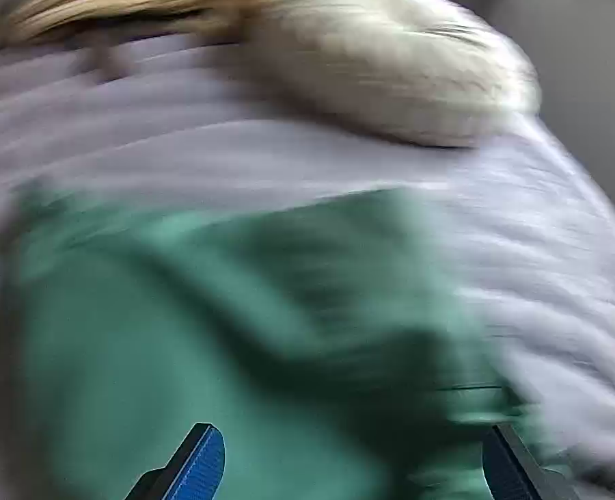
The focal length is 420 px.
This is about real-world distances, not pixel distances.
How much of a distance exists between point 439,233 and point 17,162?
1.355 feet

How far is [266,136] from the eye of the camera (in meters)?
0.42

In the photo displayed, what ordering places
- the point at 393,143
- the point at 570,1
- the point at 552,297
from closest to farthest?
the point at 552,297 → the point at 393,143 → the point at 570,1

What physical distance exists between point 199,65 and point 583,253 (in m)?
0.52

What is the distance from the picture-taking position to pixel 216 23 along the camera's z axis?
53.4 cm

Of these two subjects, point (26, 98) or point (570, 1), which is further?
point (570, 1)

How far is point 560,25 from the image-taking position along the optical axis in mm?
867

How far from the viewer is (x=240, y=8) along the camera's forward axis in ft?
1.71

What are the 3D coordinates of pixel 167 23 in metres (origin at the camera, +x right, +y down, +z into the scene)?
(-0.214, -0.345, 0.545)

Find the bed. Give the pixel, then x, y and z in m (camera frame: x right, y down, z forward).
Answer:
(588, 261), at (0.315, 0.003, 0.400)

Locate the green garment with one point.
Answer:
(225, 343)

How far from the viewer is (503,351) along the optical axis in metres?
0.31

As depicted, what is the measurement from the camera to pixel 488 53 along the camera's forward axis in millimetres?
436

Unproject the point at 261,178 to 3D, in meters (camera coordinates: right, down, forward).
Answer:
(-0.041, -0.064, 0.371)

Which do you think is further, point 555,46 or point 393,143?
point 555,46

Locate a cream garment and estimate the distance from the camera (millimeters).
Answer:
(403, 70), 409 millimeters

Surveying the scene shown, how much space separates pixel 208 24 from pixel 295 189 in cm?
34.8

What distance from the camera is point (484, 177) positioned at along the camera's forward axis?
45.9 centimetres

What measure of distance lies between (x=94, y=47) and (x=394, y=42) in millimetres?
384

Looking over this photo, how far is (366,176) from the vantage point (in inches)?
16.11
